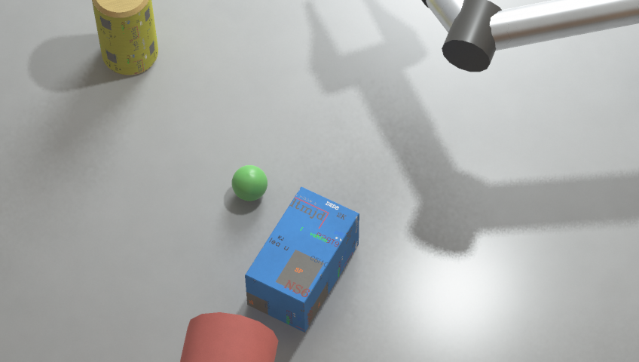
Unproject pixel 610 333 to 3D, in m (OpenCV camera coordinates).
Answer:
(0.312, 0.163, 2.095)

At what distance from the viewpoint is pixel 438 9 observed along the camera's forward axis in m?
2.048

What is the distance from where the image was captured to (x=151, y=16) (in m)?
2.211

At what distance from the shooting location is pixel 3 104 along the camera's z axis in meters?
2.251

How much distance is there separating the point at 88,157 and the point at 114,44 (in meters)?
0.132

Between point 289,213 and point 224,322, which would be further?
point 289,213

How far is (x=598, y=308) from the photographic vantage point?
2.111 metres

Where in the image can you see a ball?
(249, 182)

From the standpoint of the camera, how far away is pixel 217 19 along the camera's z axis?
7.582ft

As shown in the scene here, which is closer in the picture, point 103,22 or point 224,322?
point 224,322

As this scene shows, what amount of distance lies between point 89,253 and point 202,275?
5.04 inches

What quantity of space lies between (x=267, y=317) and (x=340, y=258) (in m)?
0.102

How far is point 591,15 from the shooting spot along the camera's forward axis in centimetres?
200.5

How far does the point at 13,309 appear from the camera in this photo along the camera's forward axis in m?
2.115

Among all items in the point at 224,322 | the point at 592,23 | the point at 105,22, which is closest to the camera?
the point at 224,322

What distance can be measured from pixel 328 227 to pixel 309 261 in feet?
0.150

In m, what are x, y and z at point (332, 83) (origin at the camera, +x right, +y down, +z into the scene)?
(0.015, -0.113, 2.263)

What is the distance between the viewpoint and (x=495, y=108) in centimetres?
224.4
